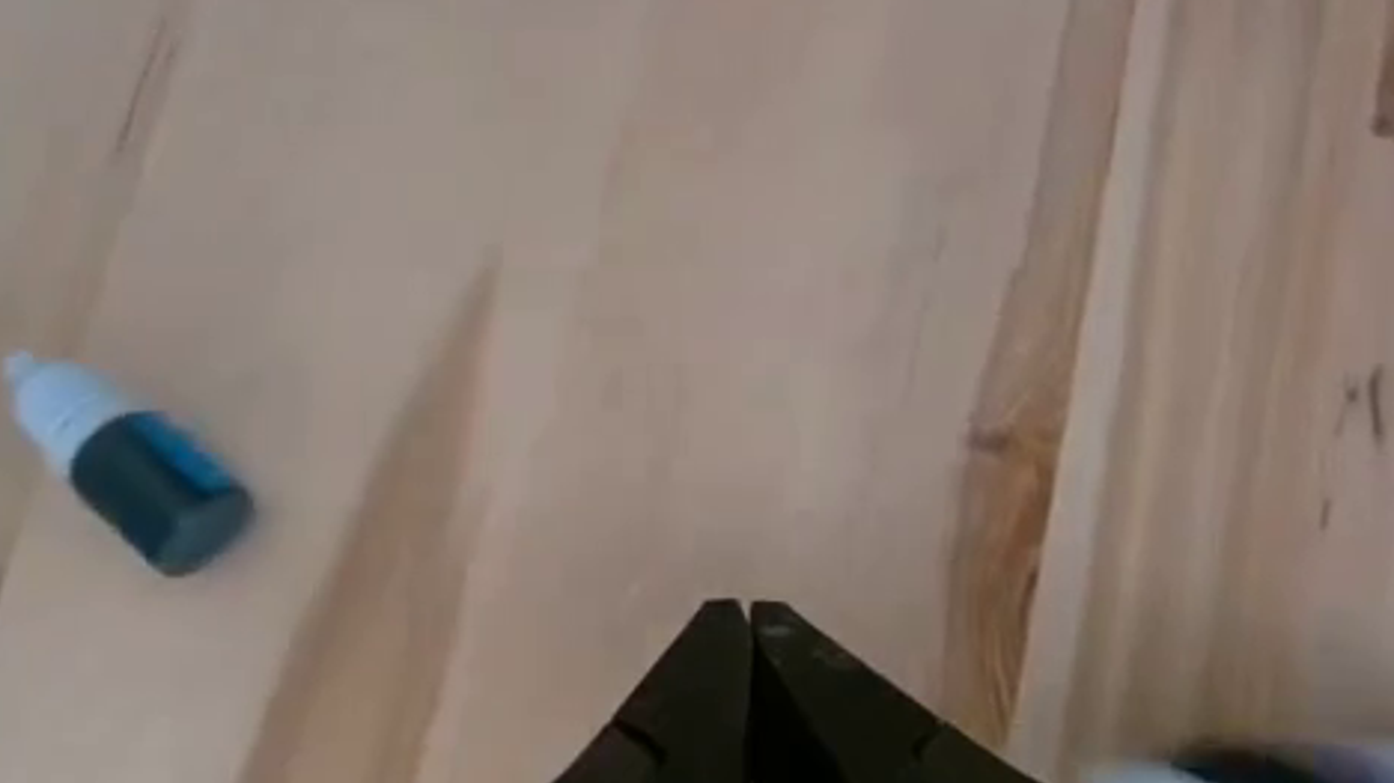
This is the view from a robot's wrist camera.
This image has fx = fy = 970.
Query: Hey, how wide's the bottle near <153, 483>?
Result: 0.018 m
